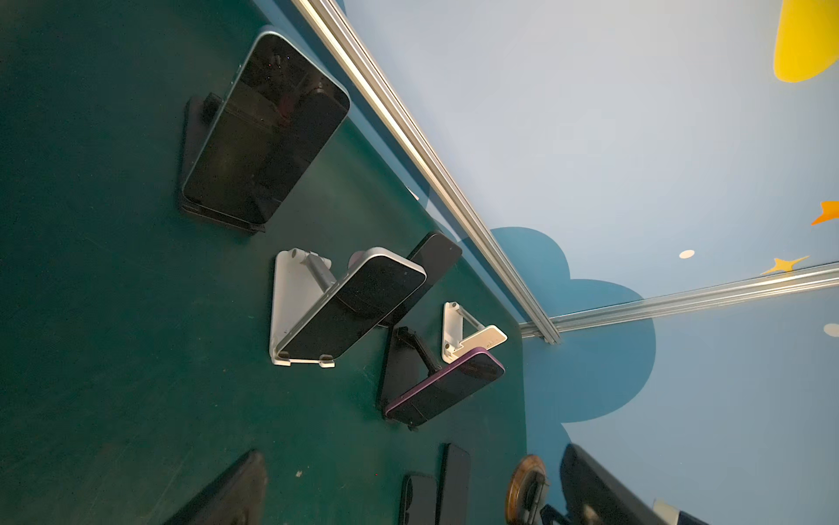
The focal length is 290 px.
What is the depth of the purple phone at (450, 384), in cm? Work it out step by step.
Actual size: about 14.4 cm
Endpoints: (394, 419), (494, 358)
Size in the image = sqrt((494 - 394)^2 + (419 - 358)^2) = 117 px
Depth = focal length * actual size / size in the image = 290 * 14.4 / 117 = 35.7 cm
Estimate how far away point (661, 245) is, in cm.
59.5
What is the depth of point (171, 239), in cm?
24.2
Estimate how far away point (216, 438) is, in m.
0.236
